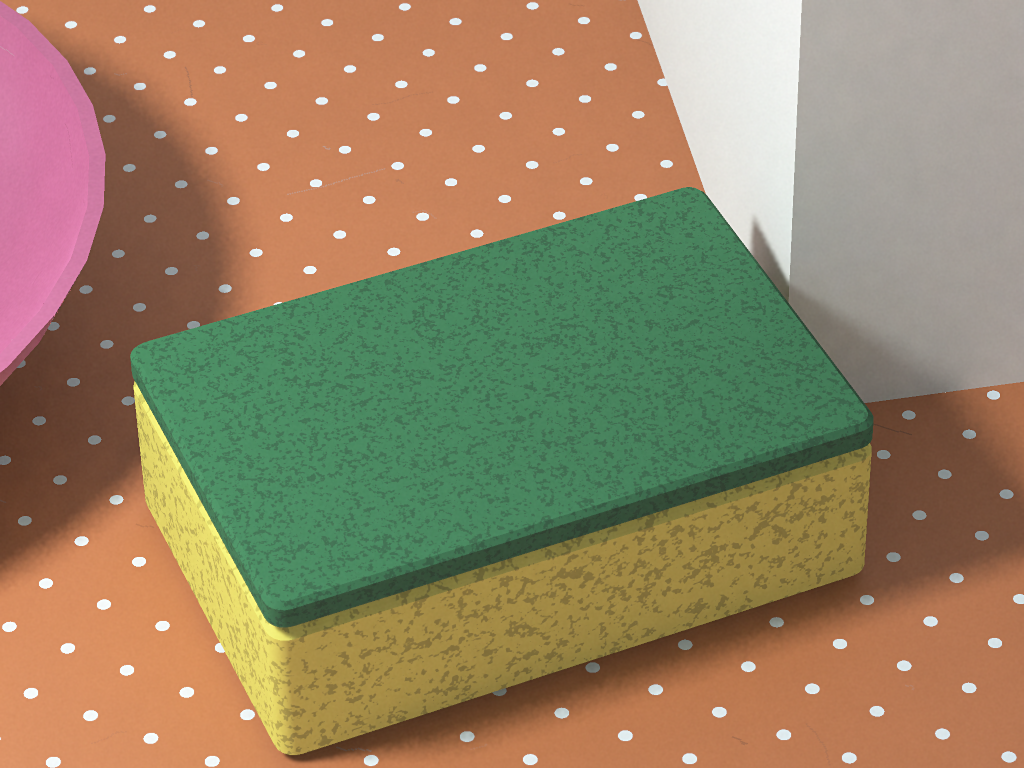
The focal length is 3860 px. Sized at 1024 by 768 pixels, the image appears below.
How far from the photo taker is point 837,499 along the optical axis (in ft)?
2.18

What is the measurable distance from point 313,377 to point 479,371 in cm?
2.9

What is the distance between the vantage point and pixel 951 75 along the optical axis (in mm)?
669

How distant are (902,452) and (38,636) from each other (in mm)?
161

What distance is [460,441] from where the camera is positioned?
65.5cm

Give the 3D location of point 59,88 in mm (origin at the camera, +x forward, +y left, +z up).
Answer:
(733, 86, 56)

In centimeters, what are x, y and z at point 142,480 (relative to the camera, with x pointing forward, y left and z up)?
(70.4, 6.7, -1.8)

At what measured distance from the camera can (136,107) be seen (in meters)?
0.79

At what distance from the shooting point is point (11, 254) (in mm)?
728

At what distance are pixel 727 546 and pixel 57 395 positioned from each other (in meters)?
0.14

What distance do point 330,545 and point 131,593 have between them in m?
0.06

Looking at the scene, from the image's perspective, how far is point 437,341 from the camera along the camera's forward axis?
26.56 inches

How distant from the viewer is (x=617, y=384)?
66.6cm

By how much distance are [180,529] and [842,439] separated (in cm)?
11.7

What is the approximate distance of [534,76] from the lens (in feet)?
2.60

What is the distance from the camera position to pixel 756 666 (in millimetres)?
667

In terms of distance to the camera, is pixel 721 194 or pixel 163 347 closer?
pixel 163 347

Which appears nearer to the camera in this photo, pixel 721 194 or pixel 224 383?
pixel 224 383

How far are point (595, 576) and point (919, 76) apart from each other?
104 millimetres

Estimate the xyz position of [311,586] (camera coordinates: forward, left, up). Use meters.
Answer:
(0.630, 0.033, -0.033)
